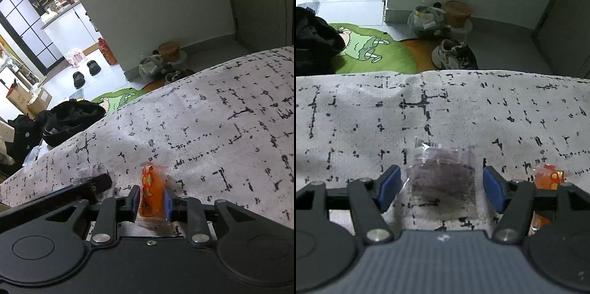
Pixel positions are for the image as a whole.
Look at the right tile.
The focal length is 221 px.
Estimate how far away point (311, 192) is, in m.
0.079
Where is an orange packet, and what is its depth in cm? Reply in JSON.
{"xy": [549, 177], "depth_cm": 15.5}
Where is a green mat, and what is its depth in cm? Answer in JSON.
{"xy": [368, 51], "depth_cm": 87.4}
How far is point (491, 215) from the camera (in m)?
0.144
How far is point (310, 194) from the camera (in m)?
0.079
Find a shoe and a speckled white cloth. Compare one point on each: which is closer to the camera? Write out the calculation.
Shoe: pixel (454, 57), depth ≈ 80.3 cm
Speckled white cloth: pixel (327, 128), depth ≈ 15.7 cm
Depths: 15.7 < 80.3
Closer: speckled white cloth
